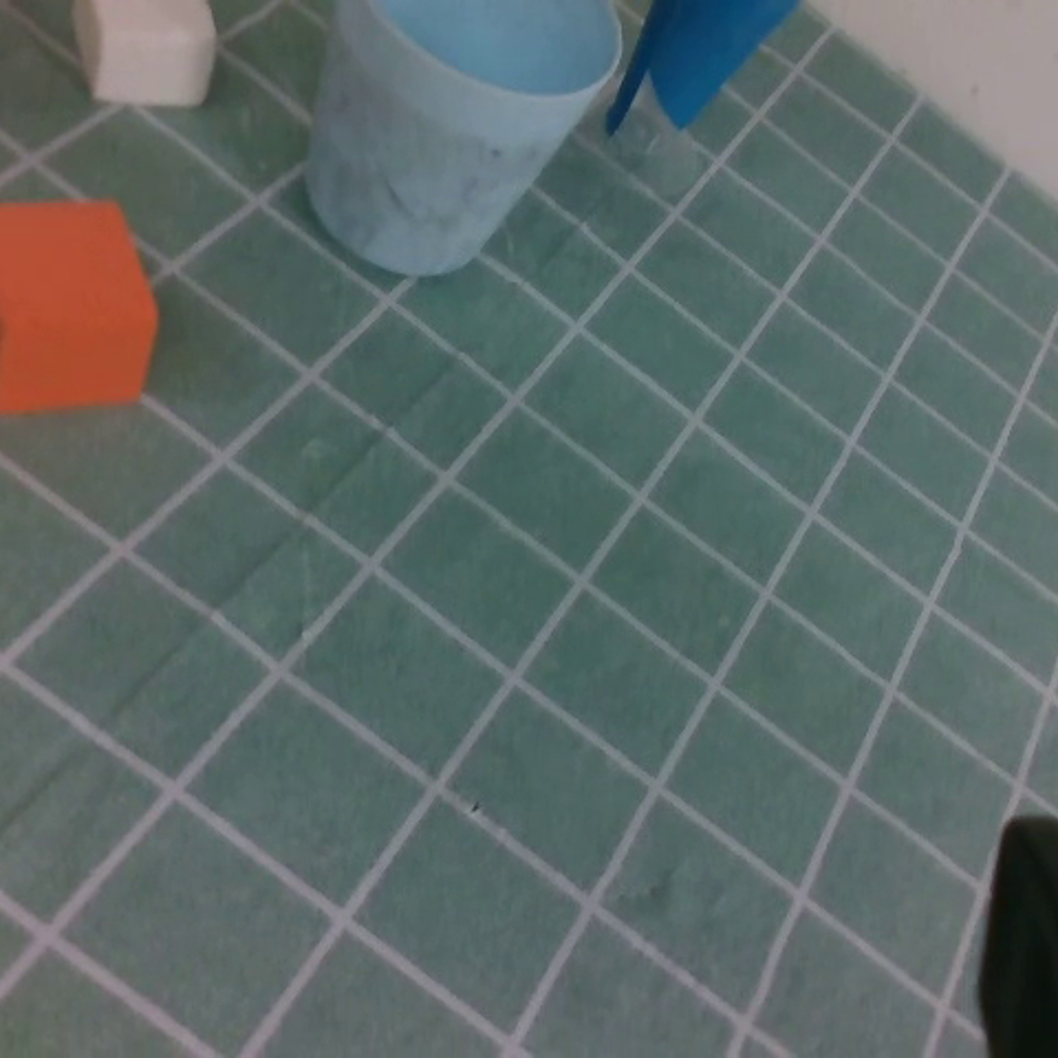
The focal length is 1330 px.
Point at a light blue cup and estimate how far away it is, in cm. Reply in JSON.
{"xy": [448, 100], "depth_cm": 34.1}
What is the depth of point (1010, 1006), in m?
0.107
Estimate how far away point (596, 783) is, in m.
0.350
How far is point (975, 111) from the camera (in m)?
0.584
